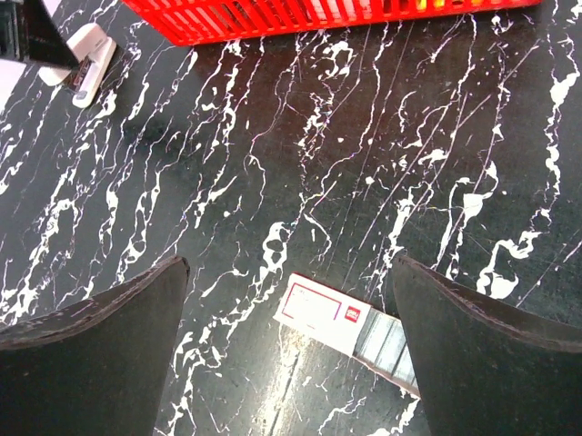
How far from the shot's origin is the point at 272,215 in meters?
0.32

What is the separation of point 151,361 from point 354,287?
191 mm

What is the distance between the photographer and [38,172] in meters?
0.47

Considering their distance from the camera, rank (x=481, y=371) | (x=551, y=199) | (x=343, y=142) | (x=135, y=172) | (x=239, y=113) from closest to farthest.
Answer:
1. (x=481, y=371)
2. (x=551, y=199)
3. (x=343, y=142)
4. (x=239, y=113)
5. (x=135, y=172)

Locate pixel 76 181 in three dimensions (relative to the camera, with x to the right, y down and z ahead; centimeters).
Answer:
(-26.9, -5.0, 43.5)

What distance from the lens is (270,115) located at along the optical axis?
35.4 cm

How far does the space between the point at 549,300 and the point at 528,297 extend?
0.01 meters

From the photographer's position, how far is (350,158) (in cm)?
30.9

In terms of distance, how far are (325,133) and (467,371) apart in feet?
0.88

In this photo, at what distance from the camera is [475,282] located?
24.6cm

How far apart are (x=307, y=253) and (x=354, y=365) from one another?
9.3cm

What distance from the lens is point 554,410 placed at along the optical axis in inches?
2.36

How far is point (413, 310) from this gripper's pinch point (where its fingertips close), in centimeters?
5.2

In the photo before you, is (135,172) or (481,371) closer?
(481,371)

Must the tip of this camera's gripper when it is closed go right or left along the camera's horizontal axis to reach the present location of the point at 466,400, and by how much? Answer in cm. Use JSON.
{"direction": "right", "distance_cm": 4.3}

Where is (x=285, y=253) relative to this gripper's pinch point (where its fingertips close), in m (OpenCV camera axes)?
(-0.006, 0.008, 0.156)

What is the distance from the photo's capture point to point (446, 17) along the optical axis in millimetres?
314

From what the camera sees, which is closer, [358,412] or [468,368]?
[468,368]

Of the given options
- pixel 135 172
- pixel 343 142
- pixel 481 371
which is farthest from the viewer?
pixel 135 172

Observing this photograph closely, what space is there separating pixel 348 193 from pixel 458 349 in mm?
219

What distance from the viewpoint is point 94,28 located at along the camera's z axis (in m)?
0.46

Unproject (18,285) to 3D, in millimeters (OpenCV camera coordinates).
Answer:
(-329, 76, 420)

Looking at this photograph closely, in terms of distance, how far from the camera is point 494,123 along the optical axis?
0.894ft

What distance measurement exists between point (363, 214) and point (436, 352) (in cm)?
19.5

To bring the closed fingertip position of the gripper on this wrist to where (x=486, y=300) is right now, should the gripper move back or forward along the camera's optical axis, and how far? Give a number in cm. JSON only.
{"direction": "back", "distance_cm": 5.4}

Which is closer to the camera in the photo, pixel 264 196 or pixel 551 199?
pixel 551 199

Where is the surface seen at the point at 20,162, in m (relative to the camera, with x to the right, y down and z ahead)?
(-0.383, -0.084, 0.492)
